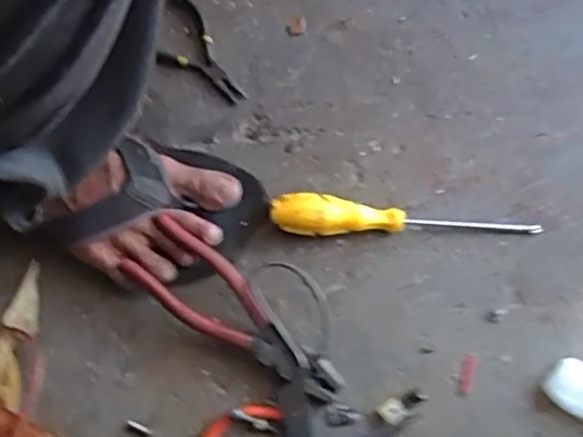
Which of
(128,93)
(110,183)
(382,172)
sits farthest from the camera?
(382,172)

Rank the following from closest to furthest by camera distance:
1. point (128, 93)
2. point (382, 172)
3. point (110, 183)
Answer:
point (128, 93) → point (110, 183) → point (382, 172)

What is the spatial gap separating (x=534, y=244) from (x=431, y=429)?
0.18m

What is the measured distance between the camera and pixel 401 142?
0.58 metres

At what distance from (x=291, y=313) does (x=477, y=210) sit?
0.585 ft

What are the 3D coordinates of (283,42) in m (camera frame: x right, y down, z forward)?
(-0.008, -0.161, 0.605)

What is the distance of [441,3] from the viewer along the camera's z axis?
610mm

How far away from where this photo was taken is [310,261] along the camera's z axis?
553mm

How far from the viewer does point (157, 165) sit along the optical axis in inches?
20.97

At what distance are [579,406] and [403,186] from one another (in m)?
0.22

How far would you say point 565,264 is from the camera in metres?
0.55

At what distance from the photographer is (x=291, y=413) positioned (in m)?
0.51

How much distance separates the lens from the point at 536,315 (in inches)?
21.44

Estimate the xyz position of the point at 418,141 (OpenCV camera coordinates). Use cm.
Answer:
(11.0, -6.7, 57.6)

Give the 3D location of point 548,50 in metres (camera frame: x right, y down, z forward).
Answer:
(0.232, -0.152, 0.599)

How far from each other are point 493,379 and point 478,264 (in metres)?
0.09

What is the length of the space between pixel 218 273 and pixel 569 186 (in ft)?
1.01

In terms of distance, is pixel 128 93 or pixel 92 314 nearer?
pixel 128 93

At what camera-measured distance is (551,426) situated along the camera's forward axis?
518 mm

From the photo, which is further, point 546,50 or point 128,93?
point 546,50

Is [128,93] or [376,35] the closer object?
[128,93]

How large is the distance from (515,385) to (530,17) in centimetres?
32.7

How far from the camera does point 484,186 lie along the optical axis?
1.857ft
